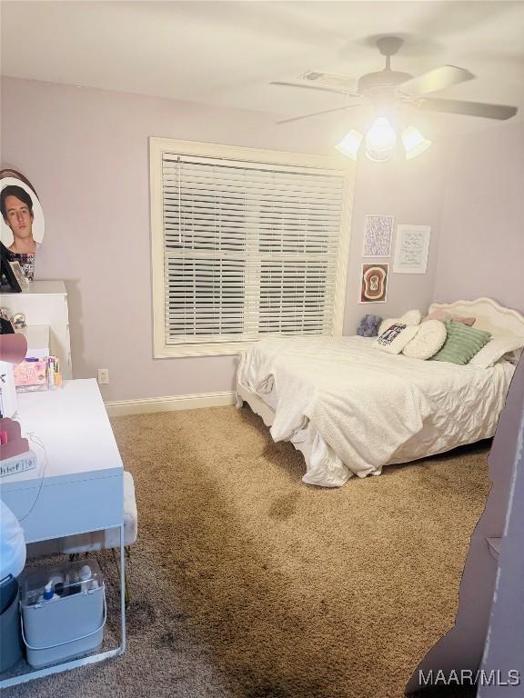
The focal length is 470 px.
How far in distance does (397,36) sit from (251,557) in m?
2.56

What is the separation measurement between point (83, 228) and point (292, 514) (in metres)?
2.41

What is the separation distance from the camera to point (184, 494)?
2639 mm

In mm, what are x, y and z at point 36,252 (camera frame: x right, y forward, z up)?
(-1550, 3268, 667)

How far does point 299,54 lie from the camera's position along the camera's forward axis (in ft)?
8.36

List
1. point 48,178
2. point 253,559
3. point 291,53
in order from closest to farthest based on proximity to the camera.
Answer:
1. point 253,559
2. point 291,53
3. point 48,178

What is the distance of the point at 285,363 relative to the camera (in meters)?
3.19

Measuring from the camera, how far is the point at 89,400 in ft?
6.26

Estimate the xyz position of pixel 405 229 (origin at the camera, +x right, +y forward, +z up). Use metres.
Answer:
(1.31, 4.34, 1.09)

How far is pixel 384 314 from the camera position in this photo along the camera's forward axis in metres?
4.48

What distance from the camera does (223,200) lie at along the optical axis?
374 centimetres

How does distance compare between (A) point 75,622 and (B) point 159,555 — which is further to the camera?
(B) point 159,555

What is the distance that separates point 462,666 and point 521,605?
35.5 inches

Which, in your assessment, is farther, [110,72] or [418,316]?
[418,316]

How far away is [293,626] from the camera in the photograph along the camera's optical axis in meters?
1.76

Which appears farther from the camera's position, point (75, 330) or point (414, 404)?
point (75, 330)

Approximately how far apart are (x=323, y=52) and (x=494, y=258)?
7.58 feet

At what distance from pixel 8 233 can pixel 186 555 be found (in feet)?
7.71

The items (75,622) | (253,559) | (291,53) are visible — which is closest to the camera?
(75,622)

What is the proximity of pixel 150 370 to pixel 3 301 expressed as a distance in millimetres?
1335

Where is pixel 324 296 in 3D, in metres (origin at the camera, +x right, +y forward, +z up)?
(0.56, 4.27, 0.47)

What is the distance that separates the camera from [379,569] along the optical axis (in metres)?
2.10

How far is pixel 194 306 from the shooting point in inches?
151
